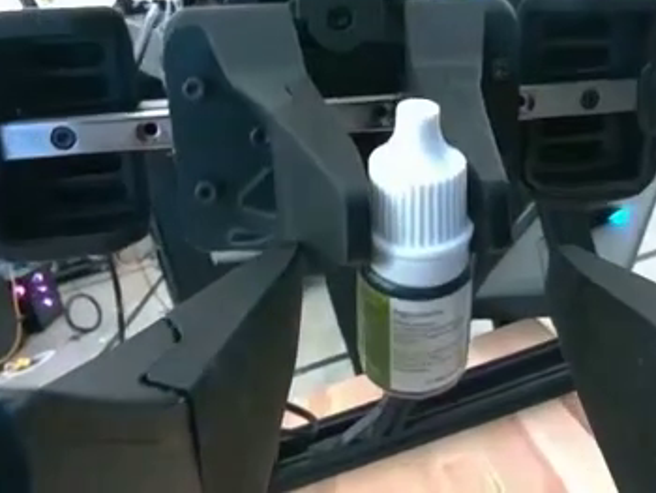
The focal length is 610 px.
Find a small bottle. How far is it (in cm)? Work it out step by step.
Position in the image: (415, 280)
Opposite edges: (373, 248), (469, 248)
Size in the image = 469 - 373 = 96 px
Physical size ≈ 1.4 cm
Depth = focal length × physical size / size in the image = 610 × 1.4 / 96 = 8.9 cm
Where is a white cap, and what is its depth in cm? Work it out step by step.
Position in the image: (415, 164)
Opposite edges: (412, 99), (424, 258)
Size in the image = √((424 - 412)² + (258 - 99)²) = 159 px
Physical size ≈ 2.2 cm
Depth = focal length × physical size / size in the image = 610 × 2.2 / 159 = 8.4 cm
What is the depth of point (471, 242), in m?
0.090
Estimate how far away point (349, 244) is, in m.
0.085
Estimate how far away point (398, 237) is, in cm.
8.5
